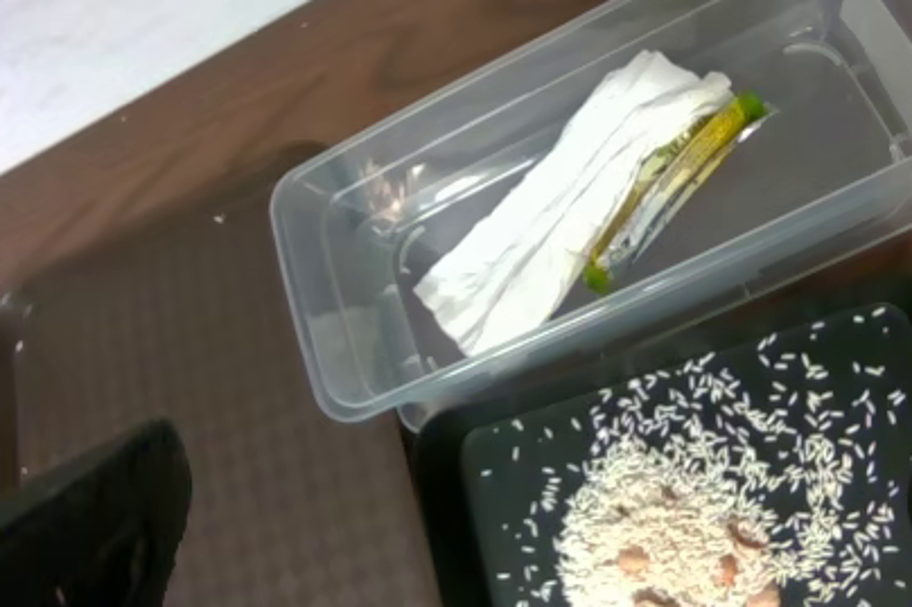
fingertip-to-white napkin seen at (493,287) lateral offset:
0.028m left
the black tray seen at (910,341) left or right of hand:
right
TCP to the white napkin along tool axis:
0.285m
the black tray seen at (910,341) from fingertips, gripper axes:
0.180m right, 0.133m down and 0.230m forward
